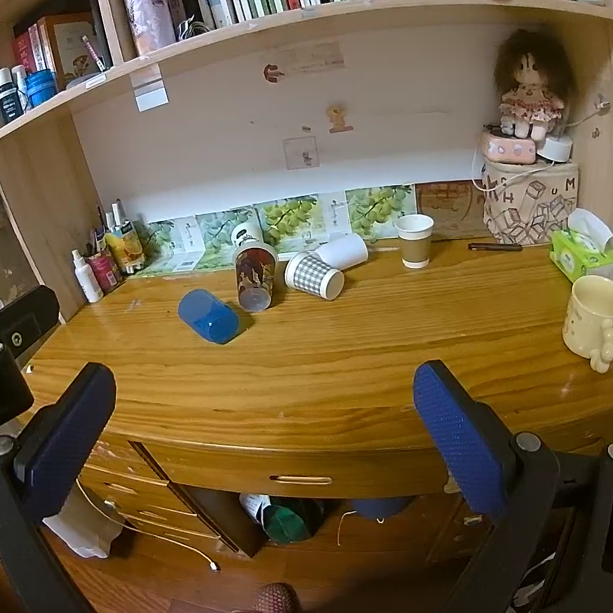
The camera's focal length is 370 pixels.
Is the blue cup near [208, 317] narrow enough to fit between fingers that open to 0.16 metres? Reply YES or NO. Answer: YES.
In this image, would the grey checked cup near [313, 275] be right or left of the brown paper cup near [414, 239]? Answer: Left.
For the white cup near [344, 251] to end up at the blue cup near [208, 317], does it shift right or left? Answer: Left.
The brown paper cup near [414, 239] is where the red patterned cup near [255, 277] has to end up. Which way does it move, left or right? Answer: Right.
